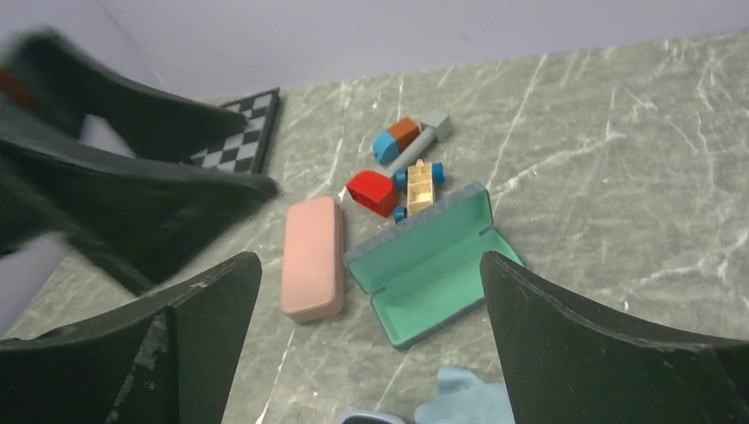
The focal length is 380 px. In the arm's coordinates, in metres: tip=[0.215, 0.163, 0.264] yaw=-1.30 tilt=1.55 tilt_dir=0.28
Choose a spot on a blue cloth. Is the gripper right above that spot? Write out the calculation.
Blue cloth: pixel (472, 402)
Going straight down, the gripper lands at: (461, 402)
Gap right in the image ≈ 0.009 m
Gap up in the image ≈ 0.000 m
Image right, in the arm's axes = (cos(yaw), sin(yaw)) = (cos(-1.30), sin(-1.30)) = (0.267, -0.964)
Image up, in the arm's axes = (-sin(yaw), cos(yaw)) = (0.964, 0.267)
Move = gap right · image right + gap up · image up = 0.009 · (0.267, -0.964) + 0.000 · (0.964, 0.267) = (0.002, -0.009) m
Target = tip + move = (0.215, 0.163) + (0.002, -0.009) = (0.217, 0.154) m
Distance to move = √(0.002² + (-0.009)²) = 0.009 m
Lined up (within 0.02 m)? 0.009 < 0.02, so yes
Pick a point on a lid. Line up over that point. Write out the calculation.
Lid: pixel (456, 218)
Going straight down, the gripper lands at: (461, 402)
Gap right in the image ≈ 0.022 m
Gap up in the image ≈ 0.163 m
Image right, in the arm's axes = (cos(yaw), sin(yaw)) = (cos(-1.30), sin(-1.30)) = (0.267, -0.964)
Image up, in the arm's axes = (-sin(yaw), cos(yaw)) = (0.964, 0.267)
Move = gap right · image right + gap up · image up = 0.022 · (0.267, -0.964) + 0.163 · (0.964, 0.267) = (0.163, 0.022) m
Target = tip + move = (0.215, 0.163) + (0.163, 0.022) = (0.378, 0.185) m
Distance to move = √(0.163² + 0.022²) = 0.164 m
Lined up to begin with (within 0.02 m)? 0.164 ≥ 0.02, so no
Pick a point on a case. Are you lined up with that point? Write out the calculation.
Case: pixel (412, 265)
Going straight down, the gripper lands at: (461, 402)
Gap right in the image ≈ -0.035 m
Gap up in the image ≈ 0.137 m
Image right, in the arm's axes = (cos(yaw), sin(yaw)) = (cos(-1.30), sin(-1.30)) = (0.267, -0.964)
Image up, in the arm's axes = (-sin(yaw), cos(yaw)) = (0.964, 0.267)
Move = gap right · image right + gap up · image up = -0.035 · (0.267, -0.964) + 0.137 · (0.964, 0.267) = (0.123, 0.070) m
Target = tip + move = (0.215, 0.163) + (0.123, 0.070) = (0.338, 0.233) m
Distance to move = √(0.123² + 0.070²) = 0.142 m
Lined up (within 0.02 m)? 0.142 ≥ 0.02, so no
